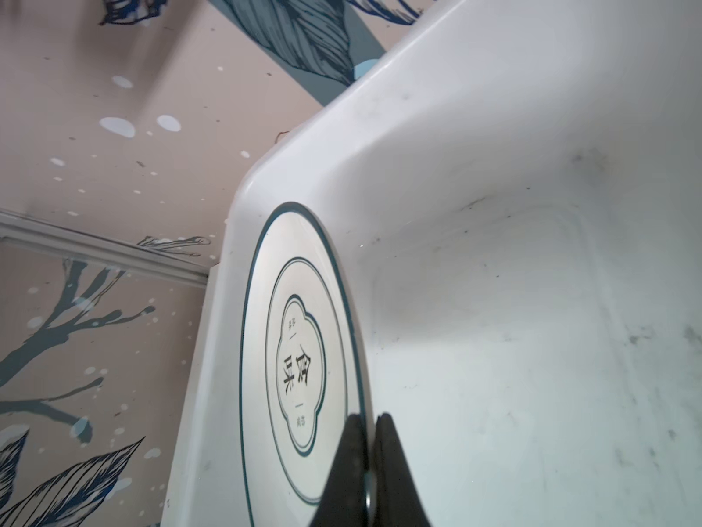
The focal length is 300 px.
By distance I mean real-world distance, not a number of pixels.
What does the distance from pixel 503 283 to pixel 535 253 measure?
0.03 m

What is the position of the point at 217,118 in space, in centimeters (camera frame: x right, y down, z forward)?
(-14.8, -15.1, 33.7)

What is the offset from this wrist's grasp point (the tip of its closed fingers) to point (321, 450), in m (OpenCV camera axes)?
(-0.018, 0.031, 0.043)

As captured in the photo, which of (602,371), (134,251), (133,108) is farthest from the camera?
(134,251)

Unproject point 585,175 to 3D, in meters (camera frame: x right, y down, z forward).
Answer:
(0.170, -0.060, 0.202)

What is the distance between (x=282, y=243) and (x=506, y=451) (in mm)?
200

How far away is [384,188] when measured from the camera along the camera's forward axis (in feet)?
0.89

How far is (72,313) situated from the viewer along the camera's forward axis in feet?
1.89

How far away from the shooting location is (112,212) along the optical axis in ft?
1.72

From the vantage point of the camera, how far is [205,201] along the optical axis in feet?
1.59

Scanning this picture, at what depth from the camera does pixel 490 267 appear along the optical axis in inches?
9.30

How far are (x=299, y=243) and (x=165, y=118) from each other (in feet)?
0.97

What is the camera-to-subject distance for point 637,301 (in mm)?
170

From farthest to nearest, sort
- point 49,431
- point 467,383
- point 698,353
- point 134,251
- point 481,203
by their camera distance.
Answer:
point 134,251
point 49,431
point 481,203
point 467,383
point 698,353

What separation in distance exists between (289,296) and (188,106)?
0.27 m

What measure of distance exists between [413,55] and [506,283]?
0.16m

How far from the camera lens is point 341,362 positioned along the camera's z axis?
126mm

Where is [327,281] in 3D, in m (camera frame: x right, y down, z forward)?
(-0.010, 0.008, 0.136)

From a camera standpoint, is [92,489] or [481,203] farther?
[92,489]

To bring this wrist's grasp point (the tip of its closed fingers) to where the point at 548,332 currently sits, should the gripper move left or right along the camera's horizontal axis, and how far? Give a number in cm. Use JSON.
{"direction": "right", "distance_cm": 13.4}

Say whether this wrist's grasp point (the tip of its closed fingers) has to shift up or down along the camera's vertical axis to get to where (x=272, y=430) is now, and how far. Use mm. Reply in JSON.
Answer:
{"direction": "down", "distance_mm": 49}

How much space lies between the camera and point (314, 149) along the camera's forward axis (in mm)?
236

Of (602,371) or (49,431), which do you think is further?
(49,431)

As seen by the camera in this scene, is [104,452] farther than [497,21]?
Yes

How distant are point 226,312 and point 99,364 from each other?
0.52m

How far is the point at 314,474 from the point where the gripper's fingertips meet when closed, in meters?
0.07

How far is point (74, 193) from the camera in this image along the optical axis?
0.47 meters
